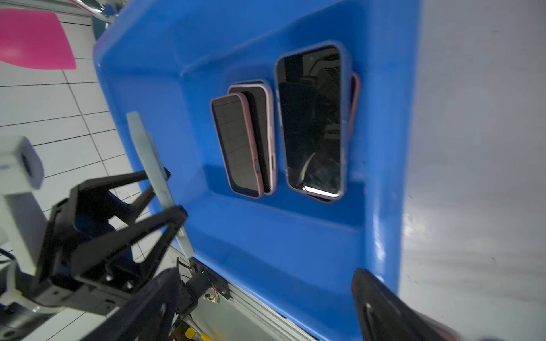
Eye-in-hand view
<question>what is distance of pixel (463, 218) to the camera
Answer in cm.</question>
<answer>18.2 cm</answer>
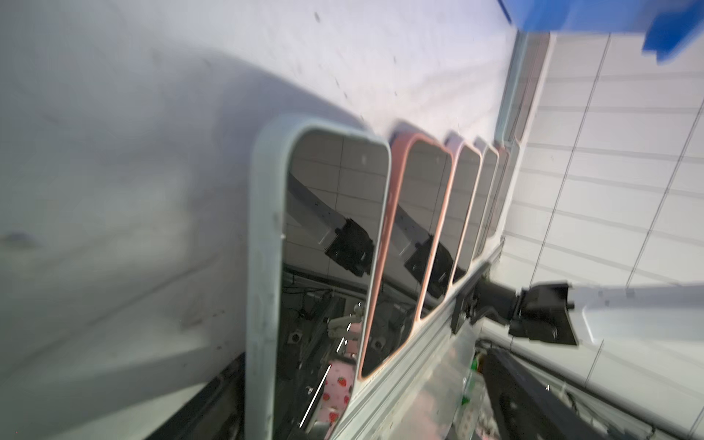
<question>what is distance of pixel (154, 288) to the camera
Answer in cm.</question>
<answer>6.2 cm</answer>
